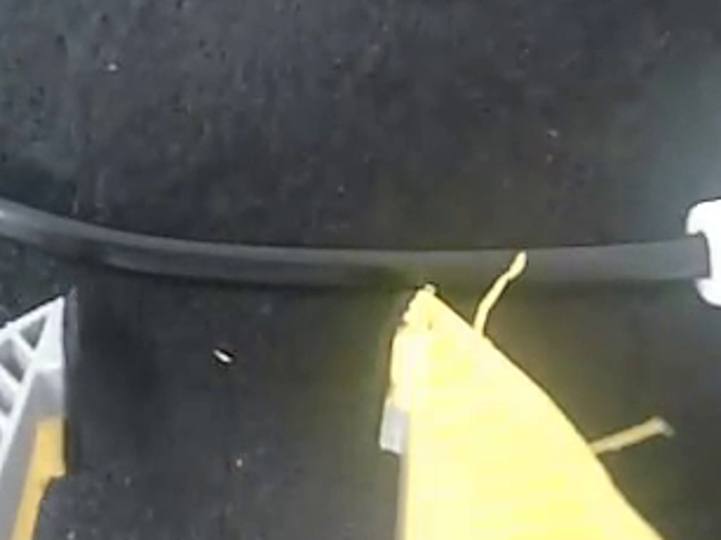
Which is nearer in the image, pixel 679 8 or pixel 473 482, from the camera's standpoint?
pixel 473 482

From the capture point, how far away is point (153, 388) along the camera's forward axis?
0.419 feet

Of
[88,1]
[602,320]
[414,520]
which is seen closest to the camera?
[414,520]

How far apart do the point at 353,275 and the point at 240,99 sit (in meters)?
0.025

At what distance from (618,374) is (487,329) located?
0.017m

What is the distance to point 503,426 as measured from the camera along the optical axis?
10.2 centimetres

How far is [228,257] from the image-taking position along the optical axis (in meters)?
0.124

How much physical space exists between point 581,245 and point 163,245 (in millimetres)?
50

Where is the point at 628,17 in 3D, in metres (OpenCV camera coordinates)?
(0.030, -0.029, 0.127)

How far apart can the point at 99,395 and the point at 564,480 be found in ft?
0.187

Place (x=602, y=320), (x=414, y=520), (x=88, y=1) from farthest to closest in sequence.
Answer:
1. (x=602, y=320)
2. (x=88, y=1)
3. (x=414, y=520)

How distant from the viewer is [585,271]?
130mm

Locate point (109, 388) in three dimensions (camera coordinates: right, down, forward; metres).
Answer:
(-0.030, 0.014, 0.127)

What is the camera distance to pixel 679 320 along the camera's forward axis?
13.7 centimetres

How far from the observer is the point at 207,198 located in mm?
123

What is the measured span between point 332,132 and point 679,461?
2.34 inches

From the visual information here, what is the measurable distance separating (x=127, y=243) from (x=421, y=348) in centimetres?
3.6

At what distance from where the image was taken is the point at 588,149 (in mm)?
130

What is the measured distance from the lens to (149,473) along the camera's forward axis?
0.130 metres

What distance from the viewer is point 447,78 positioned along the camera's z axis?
0.125 meters

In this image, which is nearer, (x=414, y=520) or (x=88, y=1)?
(x=414, y=520)

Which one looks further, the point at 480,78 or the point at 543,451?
the point at 480,78

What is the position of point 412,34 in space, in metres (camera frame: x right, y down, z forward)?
(0.006, -0.027, 0.123)
